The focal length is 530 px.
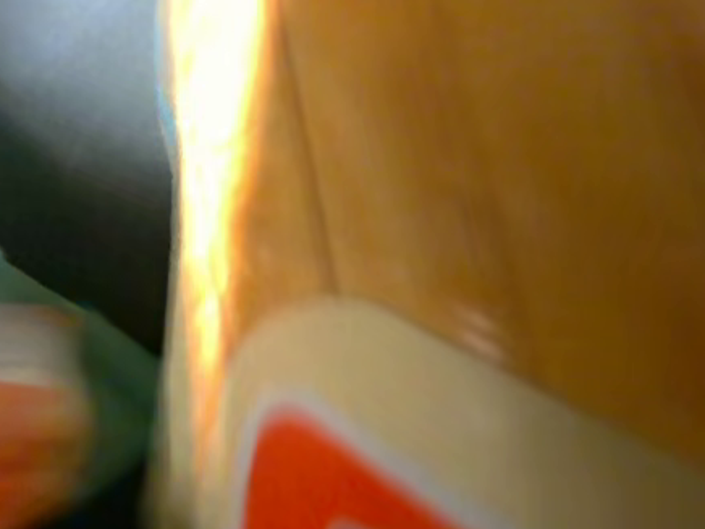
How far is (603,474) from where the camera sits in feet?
0.188

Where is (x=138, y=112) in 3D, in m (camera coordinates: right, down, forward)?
(-0.034, -0.024, 0.083)

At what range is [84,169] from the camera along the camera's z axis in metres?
0.085

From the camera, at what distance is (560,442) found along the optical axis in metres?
0.059

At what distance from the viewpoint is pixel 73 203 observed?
86mm

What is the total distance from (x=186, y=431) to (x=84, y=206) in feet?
0.137

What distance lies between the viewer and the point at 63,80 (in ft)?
0.267

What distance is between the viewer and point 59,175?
85 mm

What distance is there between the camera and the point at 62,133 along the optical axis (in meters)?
0.084

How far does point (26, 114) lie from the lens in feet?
0.271

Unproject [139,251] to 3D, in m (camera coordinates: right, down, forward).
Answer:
(-0.035, -0.002, 0.087)

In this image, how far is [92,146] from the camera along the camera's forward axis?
8.4 cm

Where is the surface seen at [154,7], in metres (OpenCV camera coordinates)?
(-0.030, -0.039, 0.079)
